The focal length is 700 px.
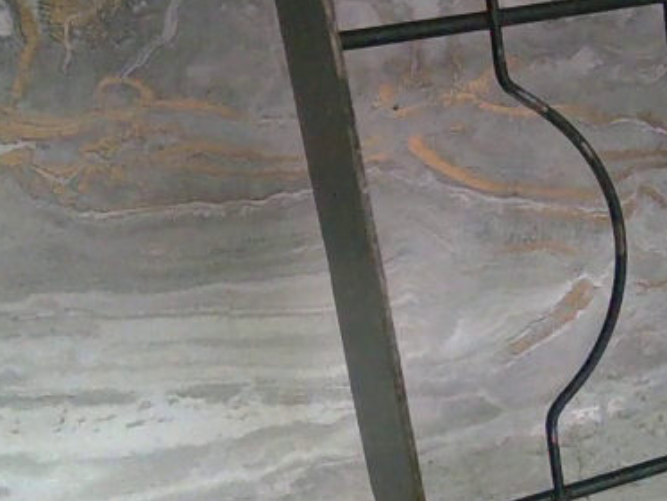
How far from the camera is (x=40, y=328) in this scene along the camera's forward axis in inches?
5.49

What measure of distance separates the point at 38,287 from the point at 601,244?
0.378 feet

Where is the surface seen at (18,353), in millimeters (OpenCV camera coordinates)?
(-59, 20, 139)

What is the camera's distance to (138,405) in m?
0.143

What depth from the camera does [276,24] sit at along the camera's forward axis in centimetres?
13.9

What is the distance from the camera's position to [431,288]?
0.483ft

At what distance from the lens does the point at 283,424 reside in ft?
0.480

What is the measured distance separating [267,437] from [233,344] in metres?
0.021

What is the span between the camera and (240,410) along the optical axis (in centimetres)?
14.5

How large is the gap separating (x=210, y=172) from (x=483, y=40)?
0.061 meters

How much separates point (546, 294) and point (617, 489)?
52 mm

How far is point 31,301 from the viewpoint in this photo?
0.139m

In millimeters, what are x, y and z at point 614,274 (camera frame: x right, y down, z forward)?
(63, 5, 152)

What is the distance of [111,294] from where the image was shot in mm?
140
